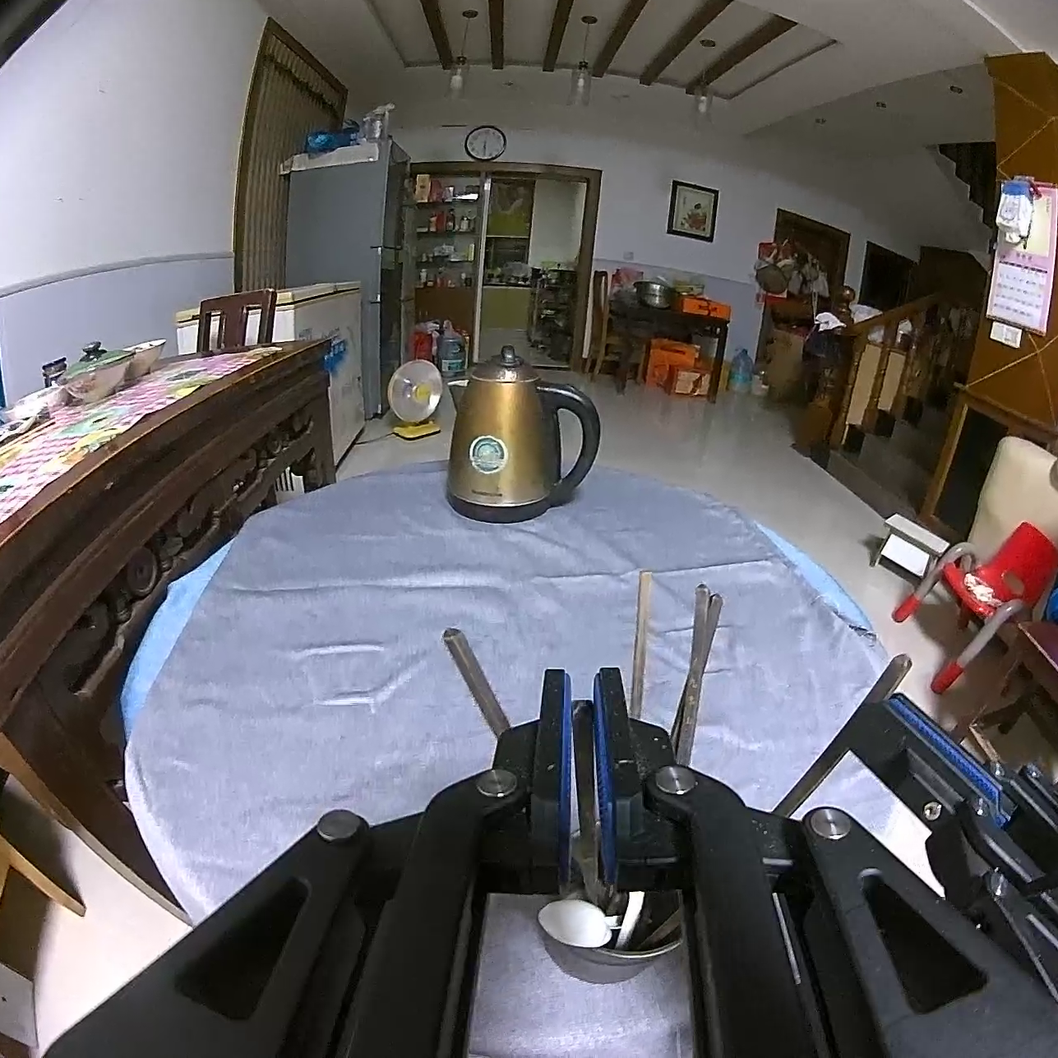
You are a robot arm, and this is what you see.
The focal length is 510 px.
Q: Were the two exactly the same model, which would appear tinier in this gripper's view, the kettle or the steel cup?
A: The kettle.
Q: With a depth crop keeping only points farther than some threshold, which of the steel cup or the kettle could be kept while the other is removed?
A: The kettle.
